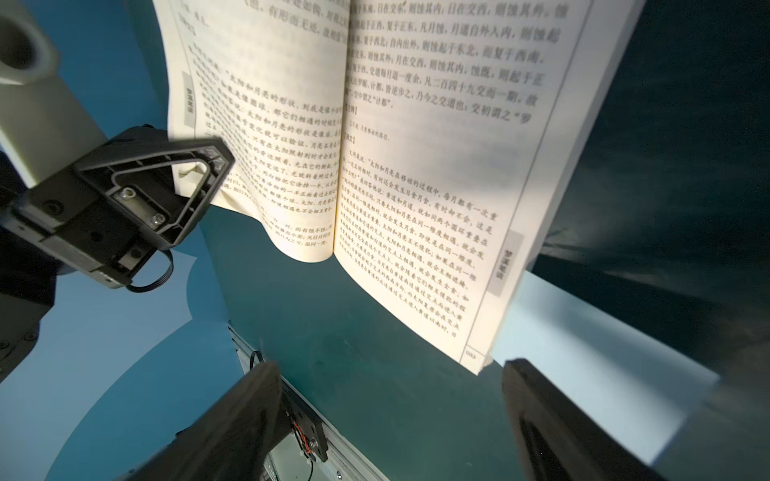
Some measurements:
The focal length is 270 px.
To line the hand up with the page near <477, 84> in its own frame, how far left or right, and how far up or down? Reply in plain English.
Aligning the claw with the page near <477, 84> in the end effector's frame takes 0.030m to the right and 0.089m up.

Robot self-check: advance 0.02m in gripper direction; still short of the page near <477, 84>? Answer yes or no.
Yes

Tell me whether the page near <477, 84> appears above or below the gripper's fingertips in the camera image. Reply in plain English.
The page near <477, 84> appears above the gripper's fingertips in the camera image.

